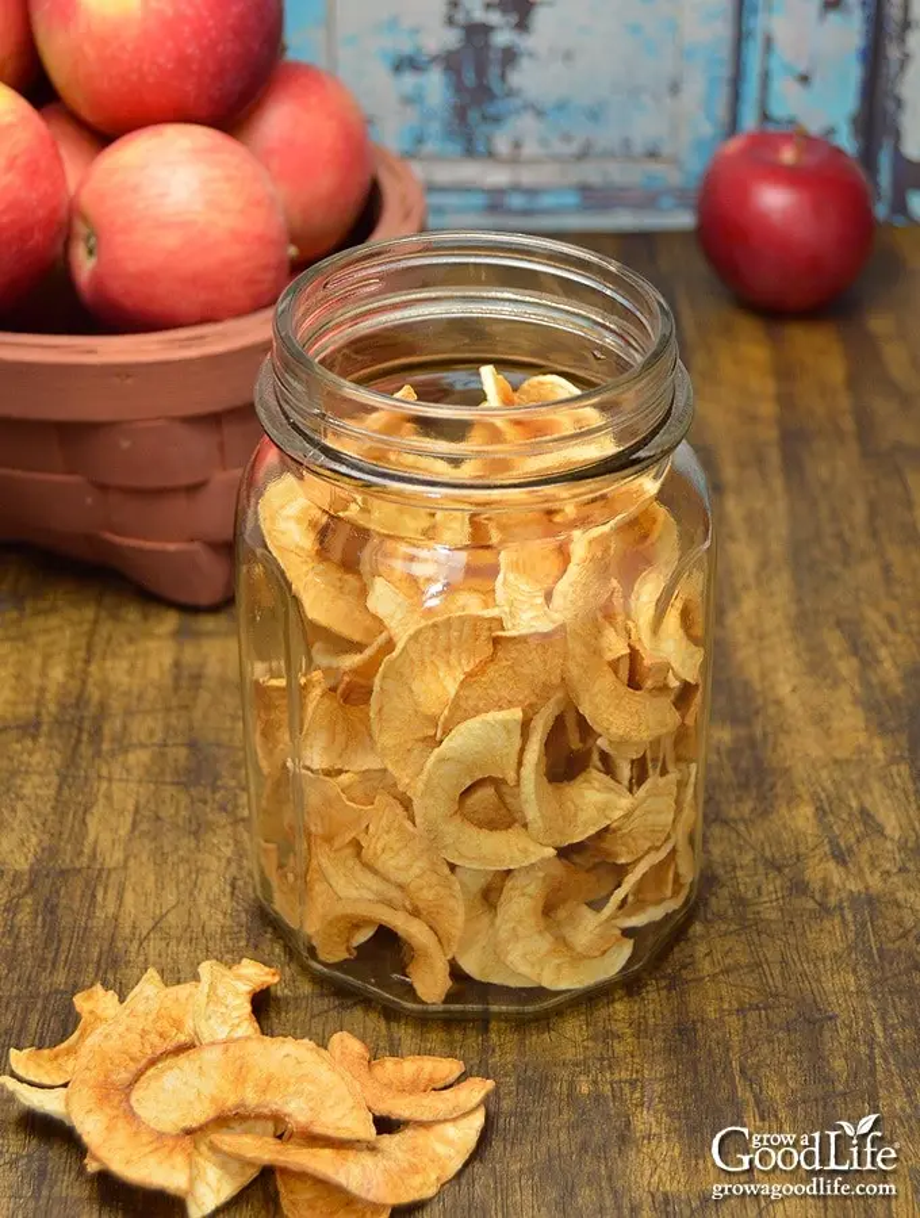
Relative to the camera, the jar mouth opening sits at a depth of 641 mm.
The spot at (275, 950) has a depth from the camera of 632 mm.
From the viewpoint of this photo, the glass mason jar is 570 mm away.
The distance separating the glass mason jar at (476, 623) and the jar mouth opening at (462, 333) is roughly 99 mm.
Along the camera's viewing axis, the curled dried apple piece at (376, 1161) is 561 mm out.
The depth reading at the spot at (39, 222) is 712 mm.
